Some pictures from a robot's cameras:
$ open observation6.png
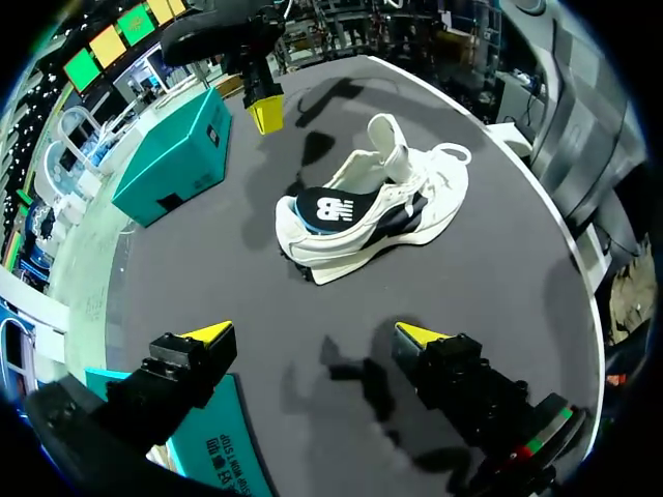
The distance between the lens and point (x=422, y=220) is 25.4 cm.
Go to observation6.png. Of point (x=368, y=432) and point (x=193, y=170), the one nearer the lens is point (x=368, y=432).
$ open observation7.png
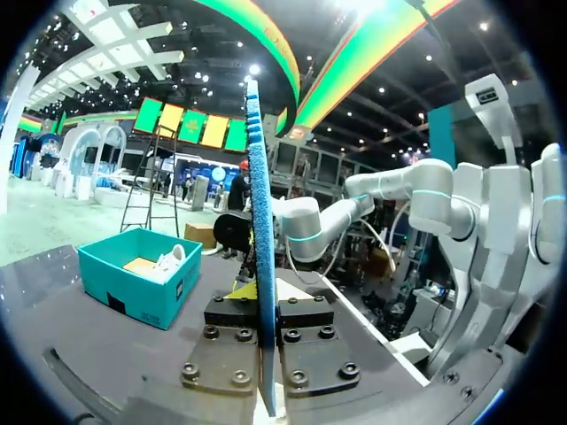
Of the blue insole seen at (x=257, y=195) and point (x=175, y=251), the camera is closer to the blue insole seen at (x=257, y=195).
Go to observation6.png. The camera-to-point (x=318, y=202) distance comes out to 22.9 cm.
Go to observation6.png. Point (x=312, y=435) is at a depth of 20.4 cm.
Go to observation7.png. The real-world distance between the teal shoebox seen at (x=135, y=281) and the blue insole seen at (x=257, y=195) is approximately 41.5 cm.
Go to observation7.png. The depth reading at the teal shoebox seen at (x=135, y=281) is 30.3 cm.
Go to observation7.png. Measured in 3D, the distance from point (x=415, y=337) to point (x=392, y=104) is 577.5 cm.
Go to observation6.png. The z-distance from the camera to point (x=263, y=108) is 16.8 cm.
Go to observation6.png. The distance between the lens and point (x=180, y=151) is 34.0 cm.
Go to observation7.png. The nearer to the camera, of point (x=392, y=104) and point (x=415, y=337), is point (x=415, y=337).
